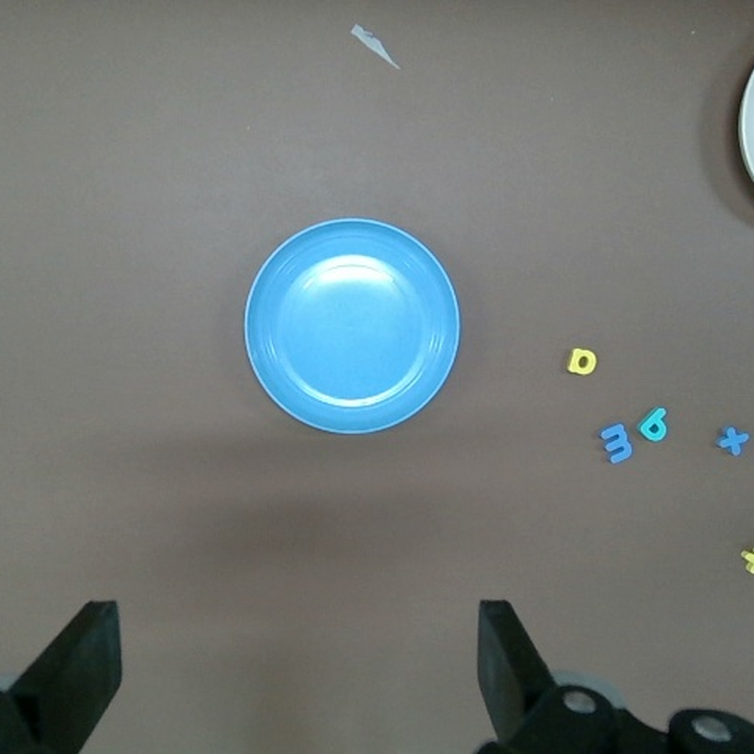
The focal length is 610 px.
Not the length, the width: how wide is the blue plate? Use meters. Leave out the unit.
0.196

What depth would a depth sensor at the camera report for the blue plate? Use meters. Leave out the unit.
0.575

